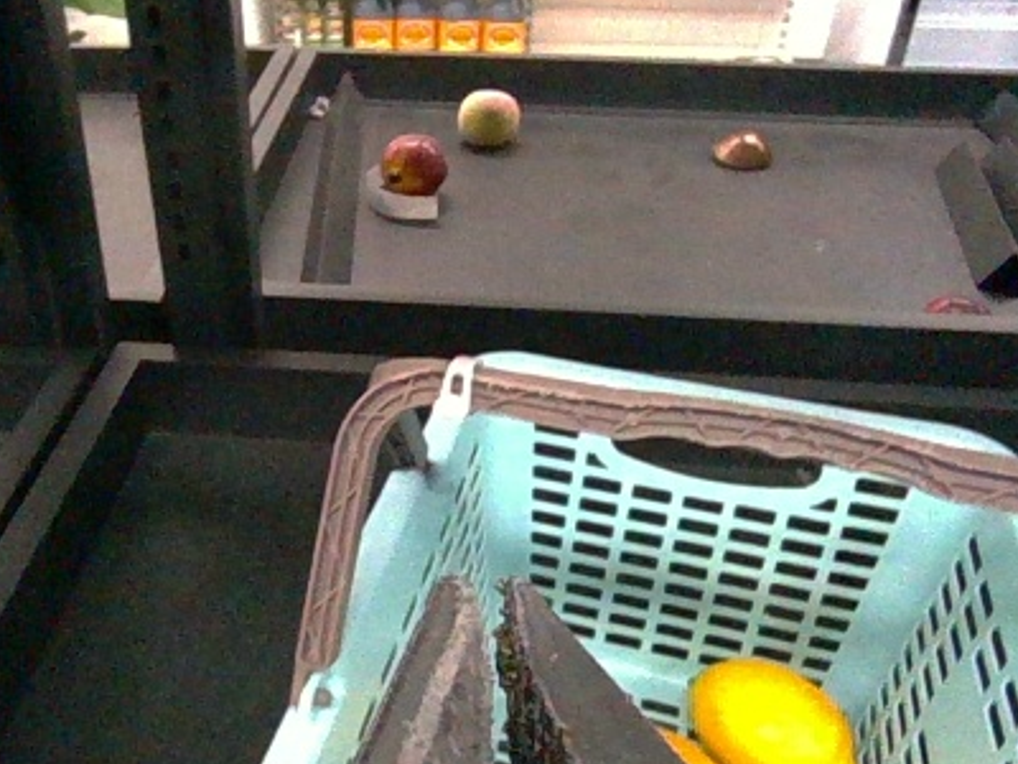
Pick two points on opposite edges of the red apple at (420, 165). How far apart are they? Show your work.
Actual span ≈ 7.6 cm
Edges: (380, 165), (446, 165)
Apparent span = 446 - 380 = 66 px
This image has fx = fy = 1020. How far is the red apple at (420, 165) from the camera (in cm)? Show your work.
Depth = focal length * actual span / apparent span = 1020 * 7.6 / 66 = 117.5 cm
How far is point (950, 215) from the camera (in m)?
1.193
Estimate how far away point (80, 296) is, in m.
0.807
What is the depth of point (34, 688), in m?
0.599
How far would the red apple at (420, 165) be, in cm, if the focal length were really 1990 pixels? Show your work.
Depth = focal length * actual span / apparent span = 1990 * 7.6 / 66 = 229.2 cm
